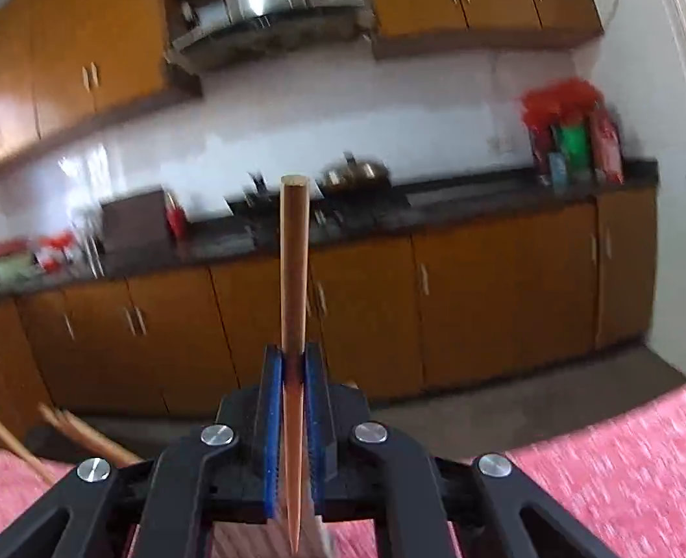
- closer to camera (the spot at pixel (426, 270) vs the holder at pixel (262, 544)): The holder at pixel (262, 544).
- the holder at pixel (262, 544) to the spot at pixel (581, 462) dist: 0.38 metres.
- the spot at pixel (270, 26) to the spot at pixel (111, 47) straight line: 0.78 metres.
